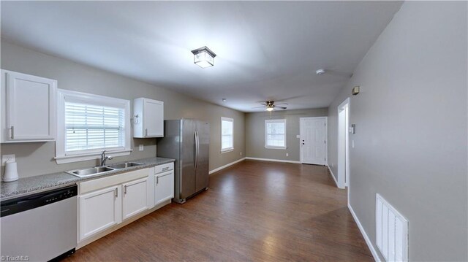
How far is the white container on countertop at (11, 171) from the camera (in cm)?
184.3
